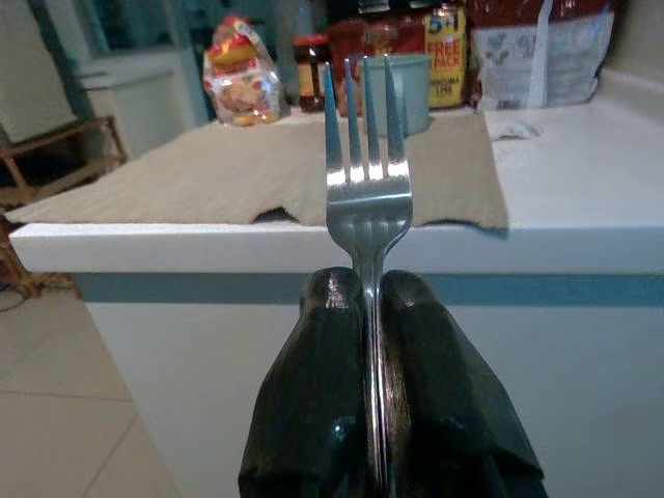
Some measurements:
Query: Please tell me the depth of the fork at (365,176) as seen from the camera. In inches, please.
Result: 5.0 in
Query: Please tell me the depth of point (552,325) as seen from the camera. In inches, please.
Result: 12.0 in
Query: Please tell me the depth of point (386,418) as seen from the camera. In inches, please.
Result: 2.9 in
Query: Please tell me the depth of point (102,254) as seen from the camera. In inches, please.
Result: 12.4 in
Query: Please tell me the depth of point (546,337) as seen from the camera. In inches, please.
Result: 12.3 in
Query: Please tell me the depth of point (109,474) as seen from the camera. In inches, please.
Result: 37.4 in
